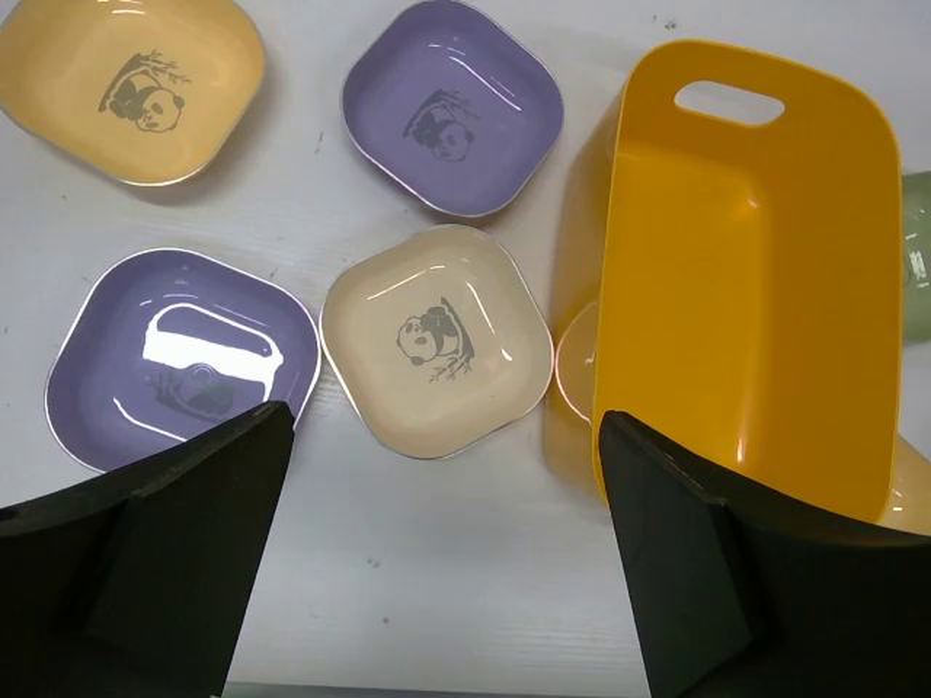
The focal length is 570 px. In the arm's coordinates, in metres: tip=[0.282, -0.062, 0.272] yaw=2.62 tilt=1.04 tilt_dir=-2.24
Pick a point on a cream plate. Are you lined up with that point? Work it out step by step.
Cream plate: pixel (438, 345)
Going straight down, the gripper lands at: (372, 426)
Offset right in the picture ≈ 0.048 m
Offset up in the picture ≈ 0.059 m
Picture right, in the arm's axes = (cos(yaw), sin(yaw)) = (cos(2.62), sin(2.62)) = (-0.867, 0.498)
Picture up, in the arm's axes = (-sin(yaw), cos(yaw)) = (-0.498, -0.867)
Move = offset right × picture right + offset up × picture up = 0.048 × (-0.867, 0.498) + 0.059 × (-0.498, -0.867) = (-0.071, -0.027) m
Target = tip + move = (0.282, -0.062) + (-0.071, -0.027) = (0.211, -0.089) m
Length of the move = √((-0.071)² + (-0.027)²) = 0.076 m
Lined up (within 0.02 m)? 0.076 ≥ 0.02, so no
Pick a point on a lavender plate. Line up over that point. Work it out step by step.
Lavender plate: pixel (179, 342)
Going straight down, the gripper lands at: (372, 426)
Offset right in the picture ≈ -0.126 m
Offset up in the picture ≈ 0.055 m
Picture right, in the arm's axes = (cos(yaw), sin(yaw)) = (cos(2.62), sin(2.62)) = (-0.867, 0.498)
Picture up, in the arm's axes = (-sin(yaw), cos(yaw)) = (-0.498, -0.867)
Move = offset right × picture right + offset up × picture up = -0.126 × (-0.867, 0.498) + 0.055 × (-0.498, -0.867) = (0.082, -0.110) m
Target = tip + move = (0.282, -0.062) + (0.082, -0.110) = (0.364, -0.172) m
Length of the move = √(0.082² + (-0.110)²) = 0.137 m
Lined up already (within 0.02 m)? 0.137 ≥ 0.02, so no
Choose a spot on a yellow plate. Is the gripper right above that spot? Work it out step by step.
Yellow plate: pixel (137, 86)
Going straight down, the gripper lands at: (372, 426)
Offset right in the picture ≈ -0.163 m
Offset up in the picture ≈ 0.228 m
Picture right, in the arm's axes = (cos(yaw), sin(yaw)) = (cos(2.62), sin(2.62)) = (-0.867, 0.498)
Picture up, in the arm's axes = (-sin(yaw), cos(yaw)) = (-0.498, -0.867)
Move = offset right × picture right + offset up × picture up = -0.163 × (-0.867, 0.498) + 0.228 × (-0.498, -0.867) = (0.028, -0.279) m
Target = tip + move = (0.282, -0.062) + (0.028, -0.279) = (0.310, -0.341) m
Length of the move = √(0.028² + (-0.279)²) = 0.280 m
Lined up (within 0.02 m)? 0.280 ≥ 0.02, so no
